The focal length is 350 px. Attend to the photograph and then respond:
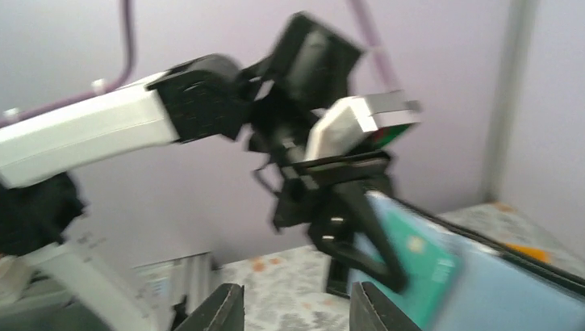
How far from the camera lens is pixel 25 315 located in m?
0.71

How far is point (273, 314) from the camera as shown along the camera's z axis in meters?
0.65

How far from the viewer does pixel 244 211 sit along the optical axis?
0.79 m

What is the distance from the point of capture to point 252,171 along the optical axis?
2.438 ft

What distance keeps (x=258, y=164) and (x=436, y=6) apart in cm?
45.9

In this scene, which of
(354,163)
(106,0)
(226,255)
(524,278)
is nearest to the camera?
(524,278)

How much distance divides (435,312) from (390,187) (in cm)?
8.7

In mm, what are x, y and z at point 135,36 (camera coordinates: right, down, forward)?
(-262, -214, 584)

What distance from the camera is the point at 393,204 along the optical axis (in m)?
0.23

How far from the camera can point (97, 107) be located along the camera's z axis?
29.2 centimetres

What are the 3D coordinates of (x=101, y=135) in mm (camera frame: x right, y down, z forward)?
(-167, -26, 302)

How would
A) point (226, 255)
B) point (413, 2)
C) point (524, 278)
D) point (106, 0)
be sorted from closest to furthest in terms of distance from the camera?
point (524, 278) → point (106, 0) → point (413, 2) → point (226, 255)

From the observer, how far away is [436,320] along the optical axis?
20.3 cm

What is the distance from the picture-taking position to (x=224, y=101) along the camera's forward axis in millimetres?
280

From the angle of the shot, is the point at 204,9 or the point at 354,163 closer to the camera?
the point at 354,163

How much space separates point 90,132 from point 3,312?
2.303 ft

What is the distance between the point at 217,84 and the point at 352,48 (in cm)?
10.9

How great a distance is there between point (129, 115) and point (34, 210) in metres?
0.15

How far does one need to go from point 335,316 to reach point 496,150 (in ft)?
1.82

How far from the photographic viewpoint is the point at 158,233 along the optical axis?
771mm

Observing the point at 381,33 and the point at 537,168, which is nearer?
the point at 381,33

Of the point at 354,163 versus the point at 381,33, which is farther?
the point at 381,33

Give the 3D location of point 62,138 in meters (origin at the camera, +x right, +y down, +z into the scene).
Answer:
(-0.202, -0.024, 0.304)
